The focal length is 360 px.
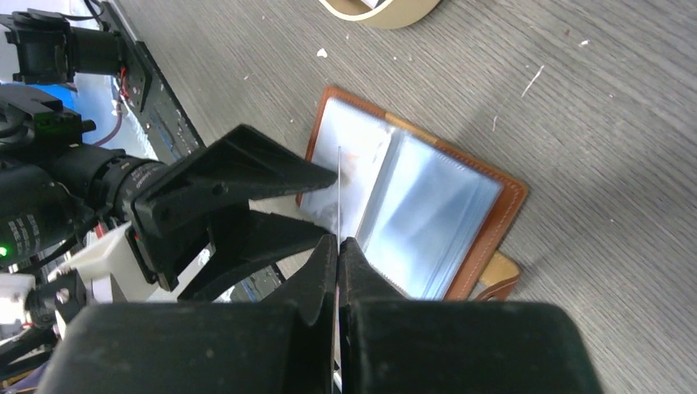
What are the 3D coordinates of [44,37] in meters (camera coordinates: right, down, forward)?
(-0.374, -0.205, 0.439)

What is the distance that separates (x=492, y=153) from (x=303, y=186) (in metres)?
0.12

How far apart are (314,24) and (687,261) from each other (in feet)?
0.85

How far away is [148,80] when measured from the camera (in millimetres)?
495

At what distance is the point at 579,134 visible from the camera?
0.17 m

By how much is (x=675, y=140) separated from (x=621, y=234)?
0.144 feet

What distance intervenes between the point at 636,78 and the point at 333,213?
19.1 centimetres

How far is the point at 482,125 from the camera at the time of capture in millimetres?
195

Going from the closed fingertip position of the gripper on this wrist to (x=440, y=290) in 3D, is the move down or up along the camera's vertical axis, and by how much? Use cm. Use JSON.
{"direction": "down", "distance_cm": 3.8}

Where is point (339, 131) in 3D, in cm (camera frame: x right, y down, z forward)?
(-0.4, -5.0, 25.3)

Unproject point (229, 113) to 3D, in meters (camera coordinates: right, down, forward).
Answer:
(-0.120, -0.092, 0.373)

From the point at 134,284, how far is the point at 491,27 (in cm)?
24.6

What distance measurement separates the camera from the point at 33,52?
1.425 ft

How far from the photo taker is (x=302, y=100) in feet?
0.96

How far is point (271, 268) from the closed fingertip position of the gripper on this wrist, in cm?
23.3

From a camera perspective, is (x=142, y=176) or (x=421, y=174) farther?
(x=142, y=176)

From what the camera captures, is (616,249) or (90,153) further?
(90,153)

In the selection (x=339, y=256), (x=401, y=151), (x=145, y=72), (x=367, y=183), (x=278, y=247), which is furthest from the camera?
(x=145, y=72)

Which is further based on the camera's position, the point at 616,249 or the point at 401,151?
the point at 401,151

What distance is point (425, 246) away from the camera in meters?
0.22

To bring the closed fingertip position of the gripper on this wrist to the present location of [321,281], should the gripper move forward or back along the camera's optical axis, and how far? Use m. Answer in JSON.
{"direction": "back", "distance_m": 0.056}

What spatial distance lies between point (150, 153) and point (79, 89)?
0.40m

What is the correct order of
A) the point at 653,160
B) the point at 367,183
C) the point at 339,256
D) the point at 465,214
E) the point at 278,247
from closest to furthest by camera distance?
the point at 339,256 < the point at 653,160 < the point at 465,214 < the point at 367,183 < the point at 278,247

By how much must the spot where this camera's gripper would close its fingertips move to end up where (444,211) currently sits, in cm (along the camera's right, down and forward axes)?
(6.1, -1.2, 5.7)

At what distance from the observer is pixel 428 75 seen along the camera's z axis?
21.2 cm

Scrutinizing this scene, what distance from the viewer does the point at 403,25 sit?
0.671ft

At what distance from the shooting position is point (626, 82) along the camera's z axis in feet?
0.49
